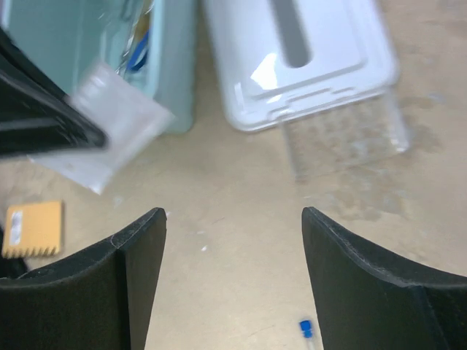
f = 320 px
Quick sanity check: is the white packet closer than 8.2 inches to the end effector tips?
[A] No
[B] Yes
[B] Yes
Given the gripper's current pointing direction, how far ahead of the fingertips is the white lid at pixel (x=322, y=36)?
[A] 31.4 inches
[B] 12.2 inches
[C] 19.6 inches
[D] 7.6 inches
[B] 12.2 inches
so is the white lid left of the tool tip or what
[A] No
[B] Yes
[A] No
